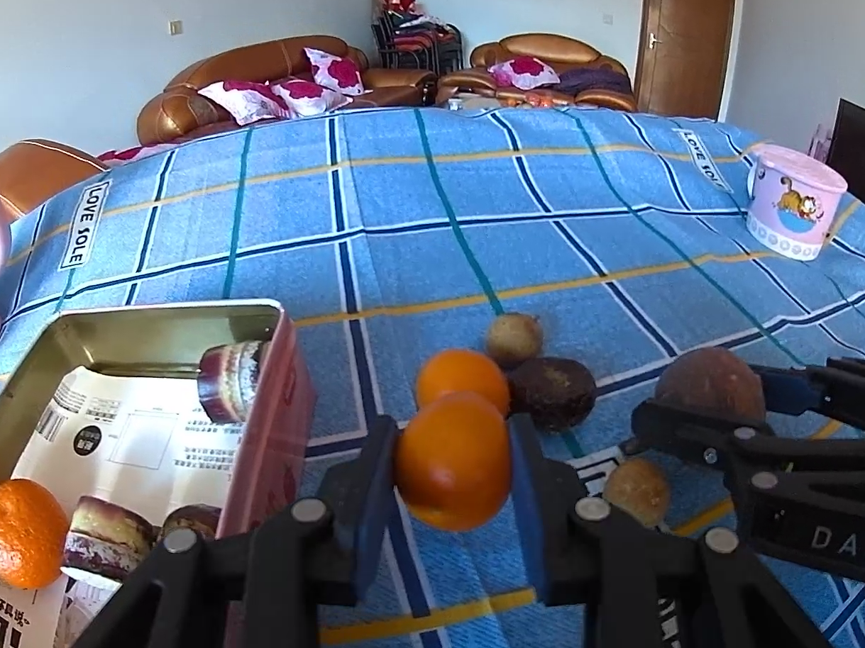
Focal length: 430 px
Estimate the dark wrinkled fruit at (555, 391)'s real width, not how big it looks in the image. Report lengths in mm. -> About 34 millimeters
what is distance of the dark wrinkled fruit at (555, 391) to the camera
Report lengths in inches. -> About 6.4 inches
